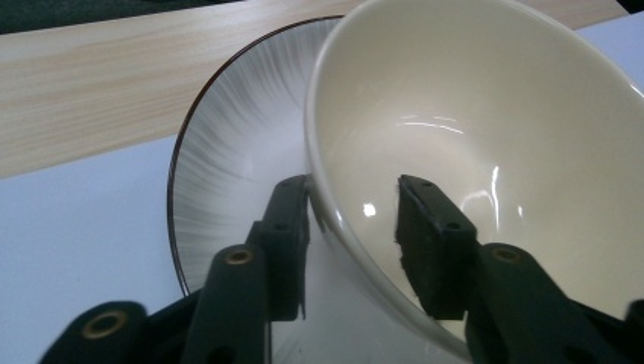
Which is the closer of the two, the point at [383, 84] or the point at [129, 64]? The point at [383, 84]
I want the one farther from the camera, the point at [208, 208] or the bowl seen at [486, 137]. The bowl seen at [486, 137]
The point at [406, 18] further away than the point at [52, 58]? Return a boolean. False
